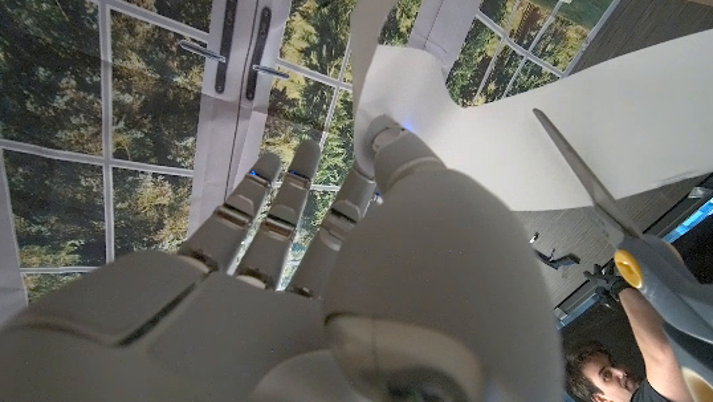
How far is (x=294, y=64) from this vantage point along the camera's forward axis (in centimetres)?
49.2

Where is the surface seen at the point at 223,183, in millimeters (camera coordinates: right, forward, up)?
(-242, 524, 27)

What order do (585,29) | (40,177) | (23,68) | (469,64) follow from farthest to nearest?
(585,29) > (469,64) > (40,177) > (23,68)

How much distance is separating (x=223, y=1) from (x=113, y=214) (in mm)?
353

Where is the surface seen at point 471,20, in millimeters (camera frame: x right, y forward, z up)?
(232, 641, 338)

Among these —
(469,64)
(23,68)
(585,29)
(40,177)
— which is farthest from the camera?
(585,29)

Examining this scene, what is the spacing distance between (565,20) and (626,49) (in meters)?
0.906

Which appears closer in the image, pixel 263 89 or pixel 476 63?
pixel 263 89

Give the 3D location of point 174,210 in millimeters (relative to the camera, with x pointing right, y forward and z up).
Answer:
(-325, 509, -16)

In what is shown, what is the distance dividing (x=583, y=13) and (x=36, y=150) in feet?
3.640

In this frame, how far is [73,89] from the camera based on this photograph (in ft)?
1.259

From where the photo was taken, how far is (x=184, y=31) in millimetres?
407

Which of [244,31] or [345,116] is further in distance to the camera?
[345,116]

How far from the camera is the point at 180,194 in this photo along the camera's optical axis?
501mm

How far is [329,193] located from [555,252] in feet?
5.181

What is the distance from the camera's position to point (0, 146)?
14.85 inches

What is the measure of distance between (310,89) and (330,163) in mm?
146

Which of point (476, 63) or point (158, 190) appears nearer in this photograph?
point (158, 190)

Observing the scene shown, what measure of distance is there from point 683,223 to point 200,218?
1914mm

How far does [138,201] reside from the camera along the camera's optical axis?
47.6 centimetres

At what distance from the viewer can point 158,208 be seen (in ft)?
1.627

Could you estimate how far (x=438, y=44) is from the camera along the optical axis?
619 millimetres

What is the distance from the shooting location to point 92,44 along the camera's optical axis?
37.3 cm
